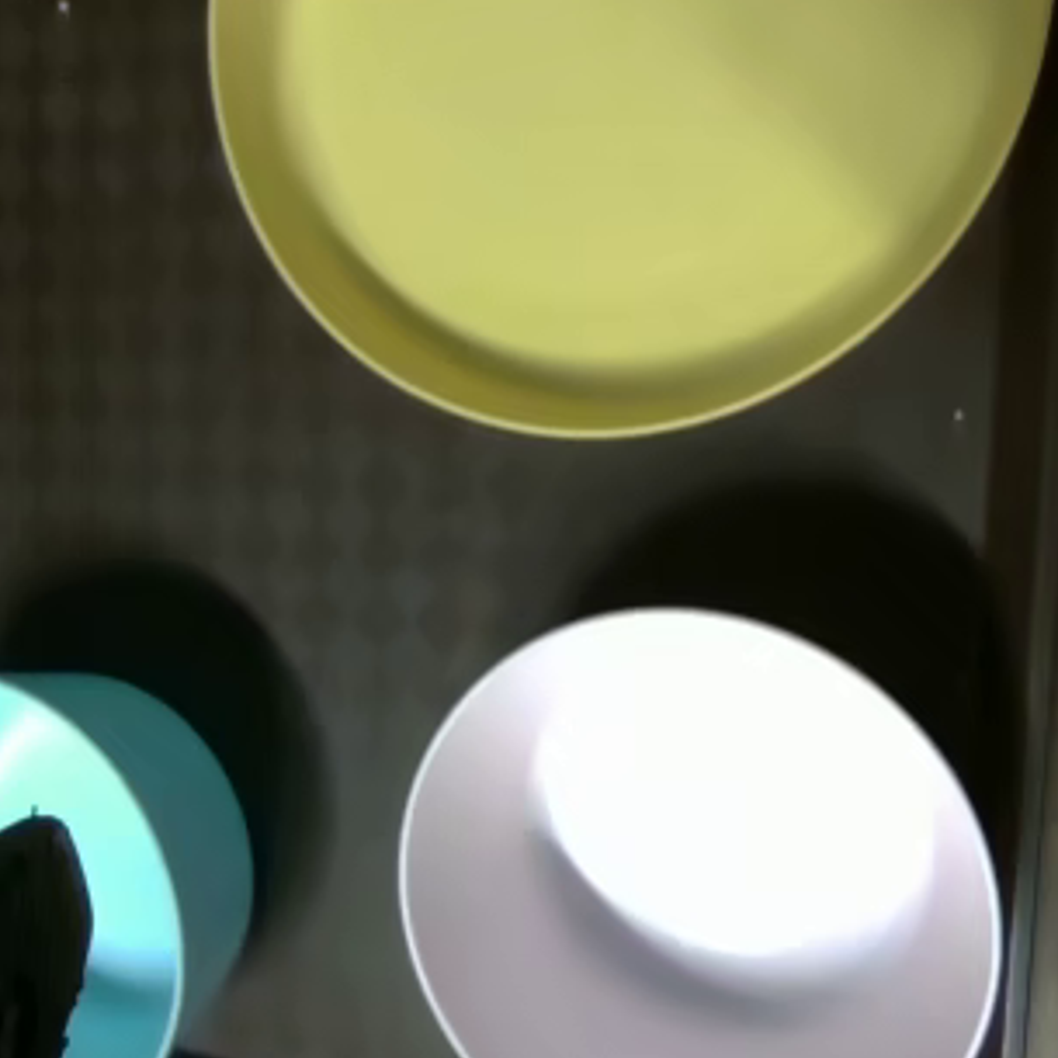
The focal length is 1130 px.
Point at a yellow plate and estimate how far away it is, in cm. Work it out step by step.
Position in the image: (629, 133)
Endpoints: (230, 166), (1000, 166)
Size in the image = 1000 - 230 = 770 px
Actual size ≈ 17.2 cm
Distance = focal length × actual size / size in the image = 1130 × 17.2 / 770 = 25.2 cm
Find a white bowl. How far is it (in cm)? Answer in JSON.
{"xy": [698, 865], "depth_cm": 26.3}
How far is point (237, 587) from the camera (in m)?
0.29
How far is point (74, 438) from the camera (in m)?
0.30
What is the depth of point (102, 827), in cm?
31.1
